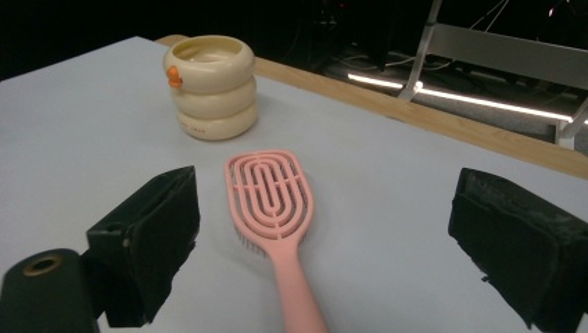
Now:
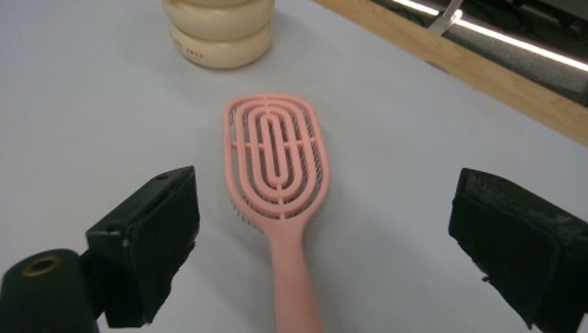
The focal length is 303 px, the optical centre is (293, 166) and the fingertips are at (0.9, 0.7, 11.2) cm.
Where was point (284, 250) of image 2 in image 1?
[283, 262]
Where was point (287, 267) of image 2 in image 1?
[288, 275]
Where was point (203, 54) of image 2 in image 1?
[204, 130]
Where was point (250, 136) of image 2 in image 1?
[247, 180]
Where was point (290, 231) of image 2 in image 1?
[287, 247]
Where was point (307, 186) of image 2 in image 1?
[296, 211]
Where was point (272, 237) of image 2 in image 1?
[272, 254]
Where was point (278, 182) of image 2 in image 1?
[272, 211]
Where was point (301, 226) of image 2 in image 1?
[296, 242]
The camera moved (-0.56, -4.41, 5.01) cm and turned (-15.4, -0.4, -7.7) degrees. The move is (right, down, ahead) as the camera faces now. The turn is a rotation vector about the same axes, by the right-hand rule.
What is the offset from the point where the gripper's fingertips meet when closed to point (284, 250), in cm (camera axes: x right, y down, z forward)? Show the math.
Same point in image 1: (283, 262)
Lens distortion: small
Corrected for the turn = (283, 262) rotated by (15.4, 0.4, 7.7) degrees = (279, 176)
Parallax in y = 176 - 250 = -74 px
Pixels from centre = 176 - 166 = 10 px
Depth = (focal length × move down - pixels from centre × move ahead) / parallax = (303 × (-4.41) - 10 × 5.01) / (-74) = (-1336.23 - 50.1) / (-74) = -1386.33 / (-74) = 18.7 cm
Right of the camera = (x - centre x) × depth / focal length = (284 - 293) × 18.7 / 303 = -0.6 cm
Down from the camera = (y - centre y) × depth / focal length = (250 - 166) × 18.7 / 303 = 5.2 cm
Offset = (right, down, depth) - fingertips = (-0.6, 5.2, 18.7) - (0.9, 0.7, 11.2) = (-1.5, 4.5, 7.5) cm
Would closing now pinch that exact spot? no
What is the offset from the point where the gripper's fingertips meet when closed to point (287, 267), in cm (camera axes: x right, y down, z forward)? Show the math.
Same point in image 1: (288, 275)
Lens distortion: small
Corrected for the turn = (288, 275) rotated by (15.4, 0.4, 7.7) degrees = (282, 188)
Parallax in y = 188 - 267 = -79 px
Pixels from centre = 188 - 166 = 22 px
Depth = (focal length × move down - pixels from centre × move ahead) / parallax = (303 × (-4.41) - 22 × 5.01) / (-79) = (-1336.23 - 110.22) / (-79) = -1446.45 / (-79) = 18.3 cm
Right of the camera = (x - centre x) × depth / focal length = (287 - 293) × 18.3 / 303 = -0.4 cm
Down from the camera = (y - centre y) × depth / focal length = (267 - 166) × 18.3 / 303 = 6.1 cm
Offset = (right, down, depth) - fingertips = (-0.4, 6.1, 18.3) - (0.9, 0.7, 11.2) = (-1.3, 5.4, 7.1) cm
Would closing now pinch that exact spot? no
